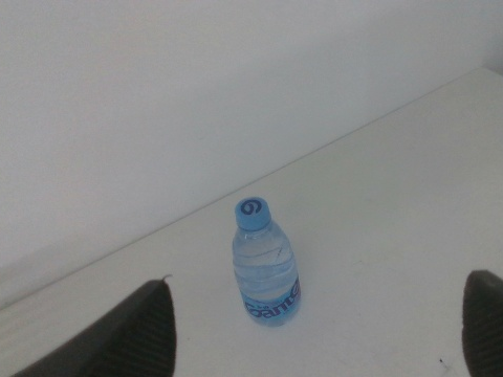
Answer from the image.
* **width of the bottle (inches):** 2.4
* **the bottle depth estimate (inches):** 17.9
